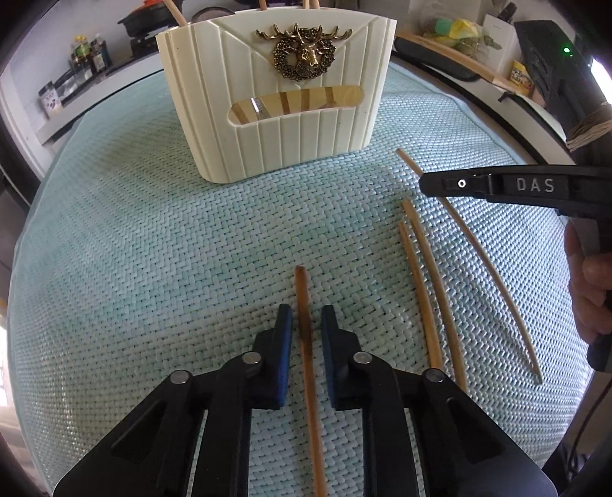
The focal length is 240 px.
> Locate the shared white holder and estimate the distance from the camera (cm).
column 275, row 98, 12.7 centimeters
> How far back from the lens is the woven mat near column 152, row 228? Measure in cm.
15.5
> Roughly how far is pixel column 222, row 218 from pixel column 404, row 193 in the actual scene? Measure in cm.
14.1
